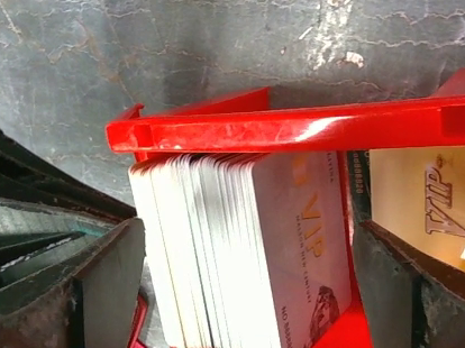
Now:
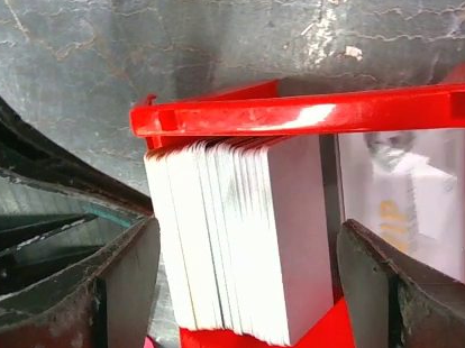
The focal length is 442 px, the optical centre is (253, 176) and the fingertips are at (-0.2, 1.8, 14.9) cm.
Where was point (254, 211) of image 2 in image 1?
[241, 229]
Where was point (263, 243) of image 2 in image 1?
[251, 262]
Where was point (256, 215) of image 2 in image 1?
[243, 233]
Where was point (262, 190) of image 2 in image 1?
[248, 207]
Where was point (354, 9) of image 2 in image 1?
[355, 12]
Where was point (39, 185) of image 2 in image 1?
[20, 206]
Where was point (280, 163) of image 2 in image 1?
[266, 179]
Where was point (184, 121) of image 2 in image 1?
[161, 137]
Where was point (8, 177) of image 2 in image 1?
out of view
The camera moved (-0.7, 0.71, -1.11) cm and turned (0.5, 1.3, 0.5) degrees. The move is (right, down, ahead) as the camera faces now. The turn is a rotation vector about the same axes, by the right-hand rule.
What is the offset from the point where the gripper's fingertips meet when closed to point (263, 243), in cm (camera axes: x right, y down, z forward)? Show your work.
Same point in image 1: (251, 262)
Lens distortion: small
Corrected for the turn = (251, 262) rotated by (-0.5, -1.3, -0.5) degrees = (242, 266)
Disparity in y = 266 - 243 = 23 px
Pixels from centre = 266 - 176 = 90 px
Depth = (focal length * move down - pixels from centre * move ahead) / disparity = (442 * 0.71 - 90 * (-1.11)) / 23 = (313.82 - (-99.9)) / 23 = 413.72 / 23 = 18.0 cm
Right of the camera = (x - centre x) * depth / focal length = (263 - 253) * 18.0 / 442 = 0.4 cm
Down from the camera = (y - centre y) * depth / focal length = (243 - 176) * 18.0 / 442 = 2.7 cm
From the fingertips = (right, down, depth) - fingertips = (0.4, 2.7, 18.0) - (-0.2, 1.8, 14.9) = (0.6, 0.9, 3.1) cm
Between the fingers? no
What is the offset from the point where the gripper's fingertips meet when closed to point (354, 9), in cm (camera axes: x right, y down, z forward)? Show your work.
Same point in image 1: (355, 12)
Lens distortion: small
Corrected for the turn = (355, 12) rotated by (-0.5, -1.3, -0.5) degrees = (343, 16)
Disparity in x = 343 - 354 = -11 px
Pixels from centre = 343 - 253 = 90 px
Depth = (focal length * move right - pixels from centre * move ahead) / disparity = (442 * (-0.7) - 90 * (-1.11)) / (-11) = (-309.4 - (-99.9)) / (-11) = -209.5 / (-11) = 19.0 cm
Right of the camera = (x - centre x) * depth / focal length = (354 - 253) * 19.0 / 442 = 4.3 cm
Down from the camera = (y - centre y) * depth / focal length = (9 - 176) * 19.0 / 442 = -7.2 cm
From the fingertips = (right, down, depth) - fingertips = (4.3, -7.2, 19.0) - (-0.2, 1.8, 14.9) = (4.5, -9.0, 4.1) cm
Between the fingers? no
